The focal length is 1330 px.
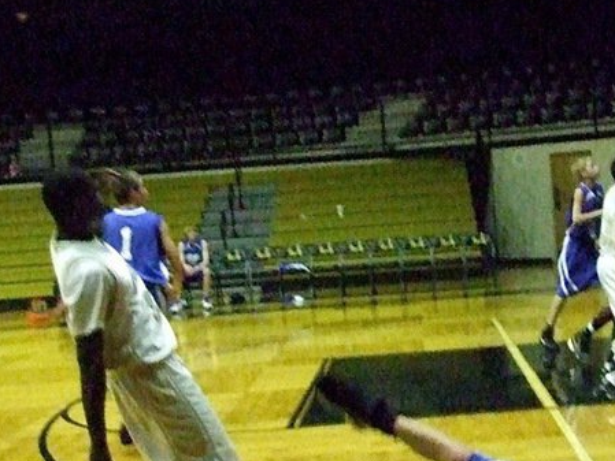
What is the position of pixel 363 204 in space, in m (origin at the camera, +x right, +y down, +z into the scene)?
(0.94, -0.43, 22.27)

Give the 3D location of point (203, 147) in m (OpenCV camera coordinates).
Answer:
(-1.69, -1.37, 22.70)

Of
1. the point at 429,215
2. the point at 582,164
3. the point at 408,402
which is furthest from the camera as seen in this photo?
the point at 429,215

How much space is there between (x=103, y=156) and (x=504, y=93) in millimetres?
6850

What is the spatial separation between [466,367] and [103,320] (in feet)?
18.0

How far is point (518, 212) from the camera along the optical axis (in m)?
23.1

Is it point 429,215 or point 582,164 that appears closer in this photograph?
point 582,164

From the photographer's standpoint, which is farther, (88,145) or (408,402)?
(88,145)

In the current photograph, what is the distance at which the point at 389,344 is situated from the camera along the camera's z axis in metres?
11.7

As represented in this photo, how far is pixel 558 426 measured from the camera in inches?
273

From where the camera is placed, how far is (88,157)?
23.0m

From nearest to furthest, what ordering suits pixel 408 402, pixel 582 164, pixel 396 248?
pixel 408 402 → pixel 582 164 → pixel 396 248

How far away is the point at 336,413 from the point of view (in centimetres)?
797

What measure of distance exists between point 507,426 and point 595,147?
594 inches

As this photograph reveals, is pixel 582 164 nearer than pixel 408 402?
No

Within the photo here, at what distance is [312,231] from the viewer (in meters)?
21.8

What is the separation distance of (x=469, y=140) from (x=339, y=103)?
2944 mm

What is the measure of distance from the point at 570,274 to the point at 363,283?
10.2 m

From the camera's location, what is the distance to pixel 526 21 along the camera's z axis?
77.6 ft

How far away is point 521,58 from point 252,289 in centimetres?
801

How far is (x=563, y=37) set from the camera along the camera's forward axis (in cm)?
2359

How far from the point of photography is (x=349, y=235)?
21820mm

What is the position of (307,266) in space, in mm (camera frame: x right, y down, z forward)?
(10, 488, 18339)
